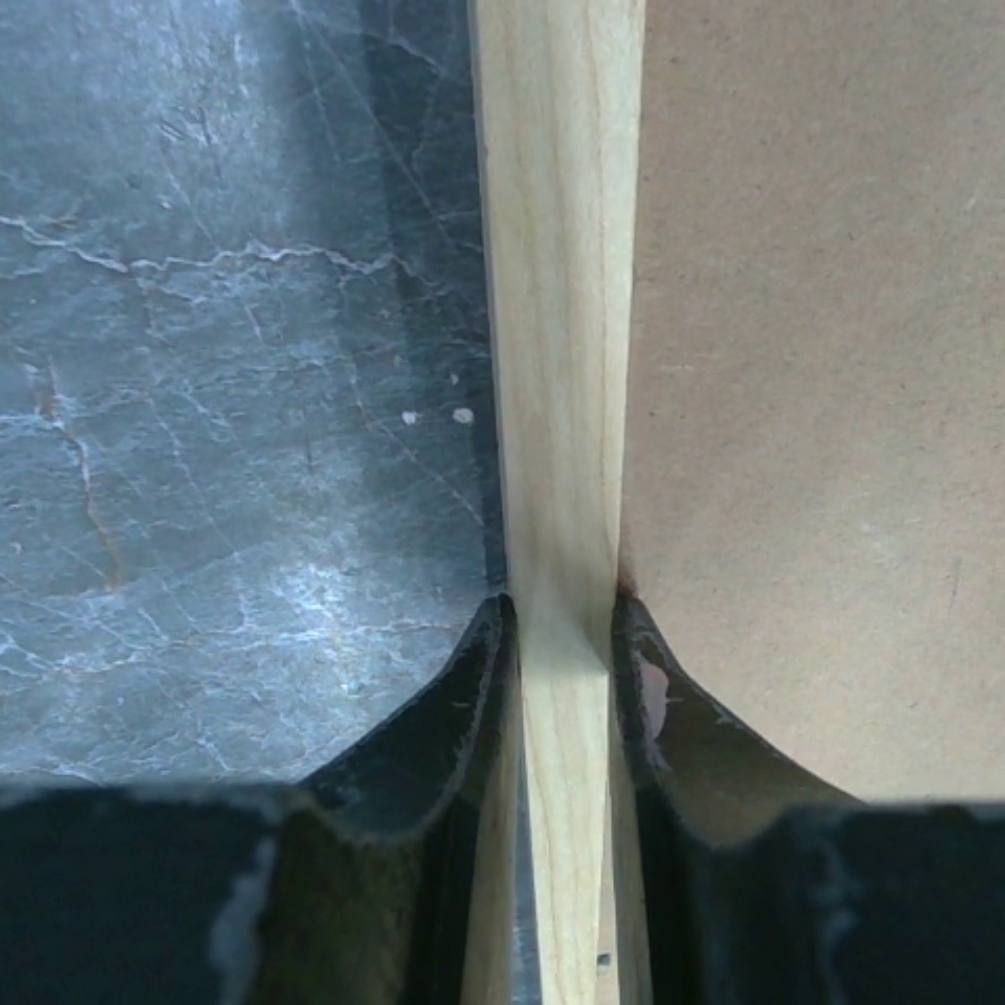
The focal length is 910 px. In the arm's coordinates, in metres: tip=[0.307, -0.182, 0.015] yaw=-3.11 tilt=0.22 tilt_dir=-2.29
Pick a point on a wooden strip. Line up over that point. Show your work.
Wooden strip: at (560, 47)
Where the gripper would land: (566, 617)
Error right in the image ≈ 0.001 m
Error up in the image ≈ 0.087 m
Image right, in the arm's axes = (cos(yaw), sin(yaw)) = (cos(-3.11), sin(-3.11)) = (-1.000, -0.032)
Image up, in the arm's axes = (-sin(yaw), cos(yaw)) = (0.032, -1.000)
Move = error right × image right + error up × image up = 0.001 × (-1.000, -0.032) + 0.087 × (0.032, -1.000) = (0.002, -0.087) m
Target = tip + move = (0.307, -0.182) + (0.002, -0.087) = (0.309, -0.269) m
Length of the move = √(0.002² + (-0.087)²) = 0.087 m
Lined up to begin with (within 0.02 m)? 0.087 ≥ 0.02, so no
